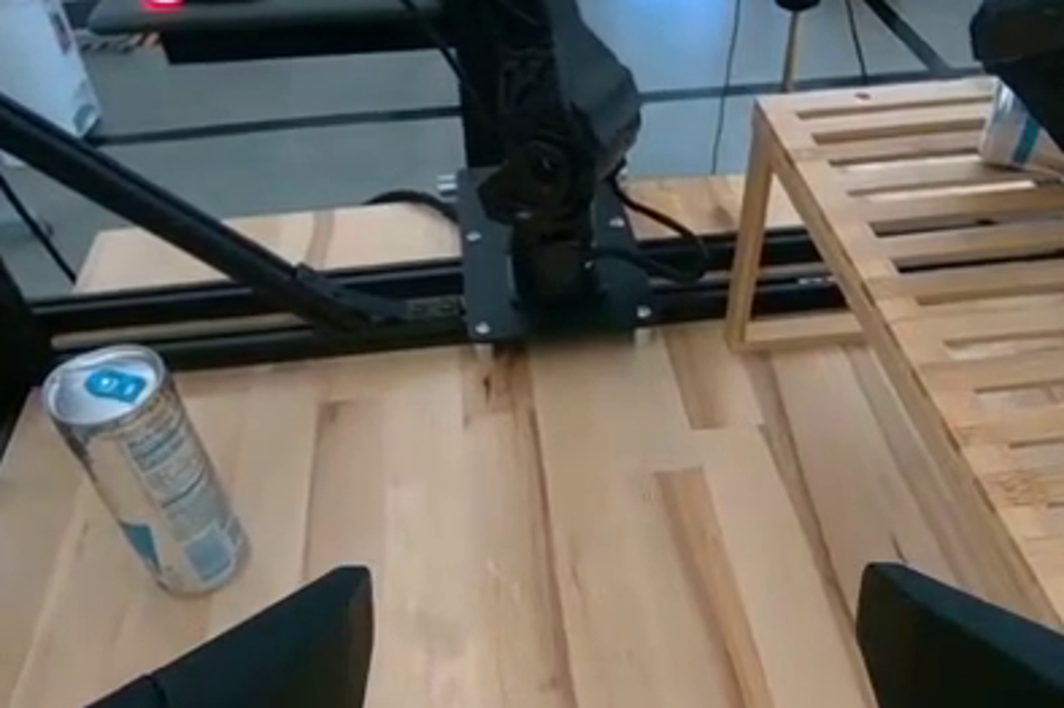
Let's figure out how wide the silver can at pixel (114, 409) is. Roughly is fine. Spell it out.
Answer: Five centimetres.
